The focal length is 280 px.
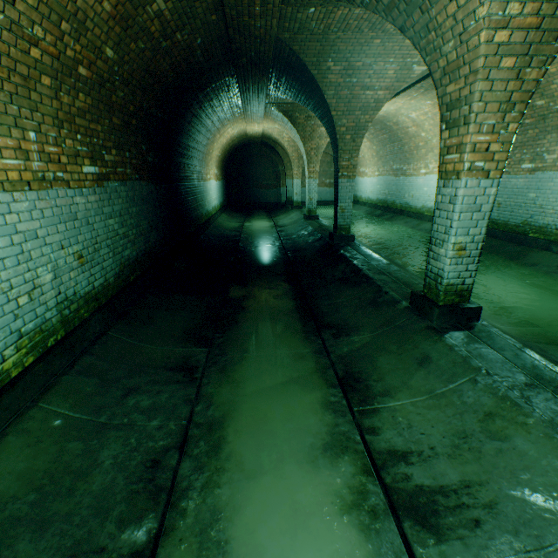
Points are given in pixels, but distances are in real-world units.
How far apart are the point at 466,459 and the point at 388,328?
193 centimetres

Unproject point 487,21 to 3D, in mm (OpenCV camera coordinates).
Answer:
(1843, -2274, 2463)

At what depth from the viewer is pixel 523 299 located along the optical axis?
18.0 feet

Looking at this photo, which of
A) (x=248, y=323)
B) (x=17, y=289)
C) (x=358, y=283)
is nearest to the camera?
(x=17, y=289)

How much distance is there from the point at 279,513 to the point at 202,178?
11.7m

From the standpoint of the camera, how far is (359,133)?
7.34m

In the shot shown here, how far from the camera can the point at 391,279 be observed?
533cm

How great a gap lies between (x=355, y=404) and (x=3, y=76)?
14.5 feet

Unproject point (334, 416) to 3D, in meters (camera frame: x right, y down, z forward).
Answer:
(0.58, 1.43, 2.90)

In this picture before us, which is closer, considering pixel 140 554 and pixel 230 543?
pixel 140 554

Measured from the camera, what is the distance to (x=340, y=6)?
171 inches

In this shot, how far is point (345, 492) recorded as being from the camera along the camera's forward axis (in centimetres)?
220

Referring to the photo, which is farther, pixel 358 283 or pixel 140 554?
pixel 358 283

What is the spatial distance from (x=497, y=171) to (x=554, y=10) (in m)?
1.34

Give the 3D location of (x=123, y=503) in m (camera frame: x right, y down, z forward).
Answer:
(-1.13, 1.63, 2.03)

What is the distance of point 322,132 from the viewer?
37.5ft

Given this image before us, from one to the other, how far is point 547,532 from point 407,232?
36.2 ft

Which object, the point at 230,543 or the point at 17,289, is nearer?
the point at 230,543

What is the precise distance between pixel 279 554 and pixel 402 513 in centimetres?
88

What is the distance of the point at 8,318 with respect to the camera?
247cm

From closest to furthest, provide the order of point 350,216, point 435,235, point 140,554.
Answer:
point 140,554
point 435,235
point 350,216

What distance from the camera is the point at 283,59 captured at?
609 centimetres

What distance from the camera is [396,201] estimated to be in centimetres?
1477
